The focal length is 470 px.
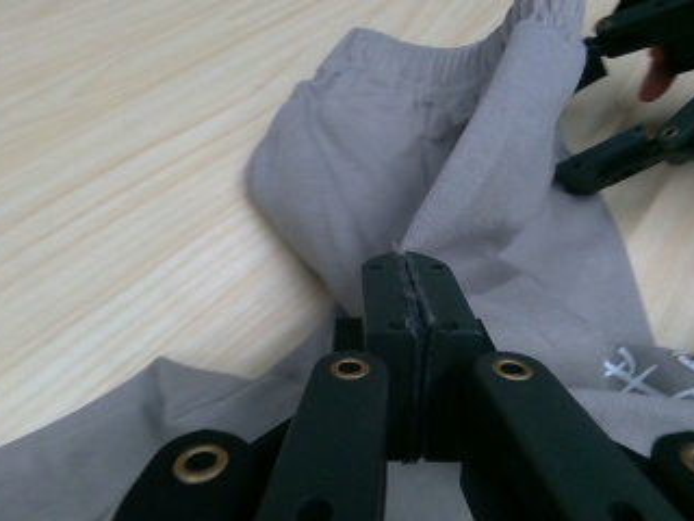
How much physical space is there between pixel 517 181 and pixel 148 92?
0.593 ft

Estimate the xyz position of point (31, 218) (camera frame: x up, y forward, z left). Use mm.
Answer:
(17, 190, 126)

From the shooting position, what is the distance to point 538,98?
18.1cm

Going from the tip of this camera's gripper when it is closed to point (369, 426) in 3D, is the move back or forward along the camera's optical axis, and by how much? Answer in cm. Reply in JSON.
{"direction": "back", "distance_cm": 5.4}

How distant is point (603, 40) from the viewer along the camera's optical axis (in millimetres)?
224

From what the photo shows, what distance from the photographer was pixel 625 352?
182mm

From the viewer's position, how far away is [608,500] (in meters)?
0.047

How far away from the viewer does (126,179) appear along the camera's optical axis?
205 millimetres

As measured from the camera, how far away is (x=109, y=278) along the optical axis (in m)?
0.179

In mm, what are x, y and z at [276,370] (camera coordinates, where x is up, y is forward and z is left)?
(-39, 167, 25)

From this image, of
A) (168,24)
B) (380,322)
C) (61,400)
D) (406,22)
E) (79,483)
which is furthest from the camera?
(406,22)

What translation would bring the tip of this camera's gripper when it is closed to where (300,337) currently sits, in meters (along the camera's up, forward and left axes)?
(-0.021, 0.062, 0.030)

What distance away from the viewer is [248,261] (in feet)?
0.623

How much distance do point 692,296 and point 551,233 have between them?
0.221 feet

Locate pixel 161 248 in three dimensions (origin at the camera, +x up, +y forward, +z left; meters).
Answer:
(0.005, 0.189, 0.074)

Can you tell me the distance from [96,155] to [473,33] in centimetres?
23.1

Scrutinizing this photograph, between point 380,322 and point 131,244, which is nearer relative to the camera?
point 380,322

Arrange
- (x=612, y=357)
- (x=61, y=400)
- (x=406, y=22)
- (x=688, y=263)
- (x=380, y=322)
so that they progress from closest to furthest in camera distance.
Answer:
(x=380, y=322) < (x=61, y=400) < (x=612, y=357) < (x=688, y=263) < (x=406, y=22)

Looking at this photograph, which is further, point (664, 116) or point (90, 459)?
point (664, 116)

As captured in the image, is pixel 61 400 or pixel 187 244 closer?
pixel 61 400

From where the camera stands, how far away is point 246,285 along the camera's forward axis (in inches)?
7.25

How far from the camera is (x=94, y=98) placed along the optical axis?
229 millimetres

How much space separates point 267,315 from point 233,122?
10.5cm

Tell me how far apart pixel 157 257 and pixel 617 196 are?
21.8 cm

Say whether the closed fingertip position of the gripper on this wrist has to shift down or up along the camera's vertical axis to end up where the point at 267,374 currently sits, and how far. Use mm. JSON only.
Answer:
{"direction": "down", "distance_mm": 33}

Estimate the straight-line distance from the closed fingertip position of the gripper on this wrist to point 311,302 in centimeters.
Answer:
7.5

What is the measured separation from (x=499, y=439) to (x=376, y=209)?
0.150 meters
